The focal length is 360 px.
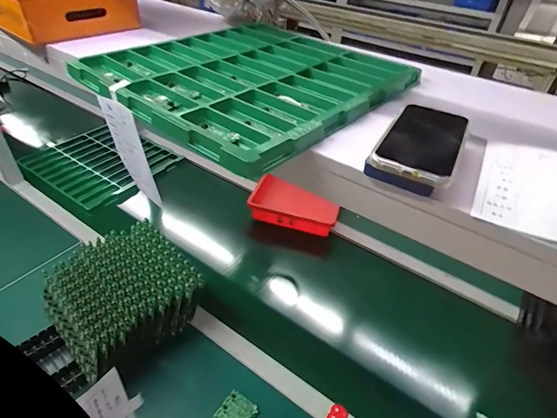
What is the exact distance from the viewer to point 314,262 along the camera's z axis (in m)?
1.150

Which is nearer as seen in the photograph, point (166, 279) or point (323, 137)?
point (323, 137)

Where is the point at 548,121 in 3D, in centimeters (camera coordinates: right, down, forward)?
(42.0, -13.6, 55.4)

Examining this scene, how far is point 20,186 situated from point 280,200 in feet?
2.385

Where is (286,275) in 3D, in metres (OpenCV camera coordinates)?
(0.026, 0.218, 1.173)

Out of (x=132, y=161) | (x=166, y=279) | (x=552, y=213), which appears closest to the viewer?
(x=552, y=213)

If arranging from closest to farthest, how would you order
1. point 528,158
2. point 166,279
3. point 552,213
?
point 552,213, point 528,158, point 166,279

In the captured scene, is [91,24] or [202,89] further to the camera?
[91,24]

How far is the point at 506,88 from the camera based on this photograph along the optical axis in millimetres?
606

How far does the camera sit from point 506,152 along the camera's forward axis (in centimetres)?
39.6

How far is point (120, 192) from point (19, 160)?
0.332 meters

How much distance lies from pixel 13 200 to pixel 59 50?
2.042ft

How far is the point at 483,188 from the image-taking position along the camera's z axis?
34.6 cm

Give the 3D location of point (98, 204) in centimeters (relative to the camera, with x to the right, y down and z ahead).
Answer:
(-48.4, -1.2, 95.4)

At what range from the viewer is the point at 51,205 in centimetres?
100.0

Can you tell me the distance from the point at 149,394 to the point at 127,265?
0.801 ft

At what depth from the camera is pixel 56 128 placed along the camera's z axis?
1.287m

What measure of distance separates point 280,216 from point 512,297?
1.902 feet

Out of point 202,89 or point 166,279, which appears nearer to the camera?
point 202,89

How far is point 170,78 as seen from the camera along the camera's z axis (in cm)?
49.3

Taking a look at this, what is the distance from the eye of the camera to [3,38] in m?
0.632

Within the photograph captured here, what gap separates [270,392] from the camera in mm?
688

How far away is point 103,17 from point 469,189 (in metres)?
0.675
